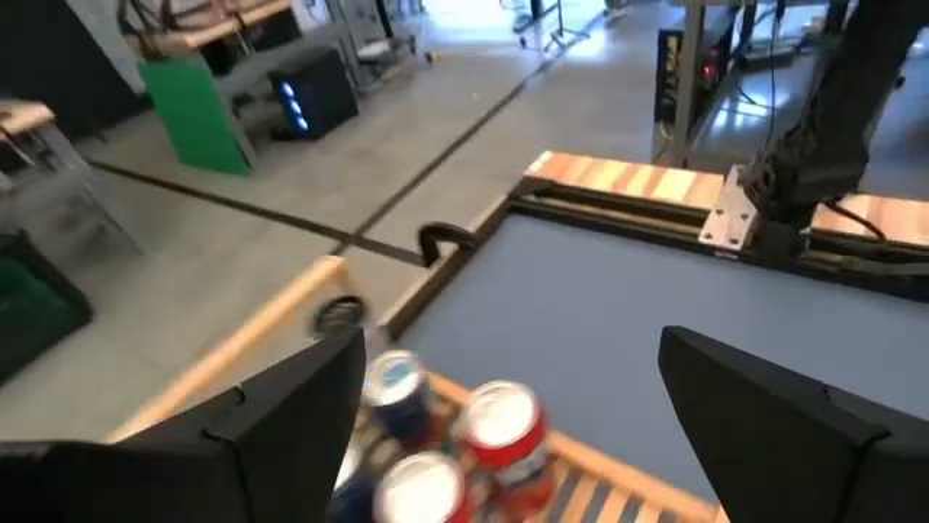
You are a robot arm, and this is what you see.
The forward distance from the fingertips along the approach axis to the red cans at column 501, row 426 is 18.0 centimeters.
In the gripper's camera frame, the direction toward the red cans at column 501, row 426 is down.
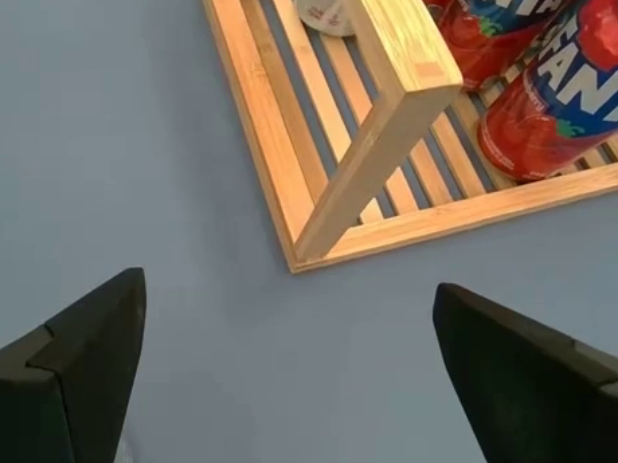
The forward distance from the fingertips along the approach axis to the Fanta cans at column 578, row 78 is 14.1 centimeters.
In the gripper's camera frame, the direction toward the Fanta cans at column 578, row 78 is up.
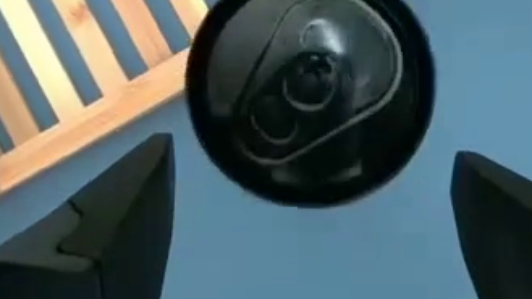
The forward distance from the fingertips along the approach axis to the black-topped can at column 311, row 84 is 1.3 centimeters.
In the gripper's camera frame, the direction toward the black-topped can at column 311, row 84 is up.
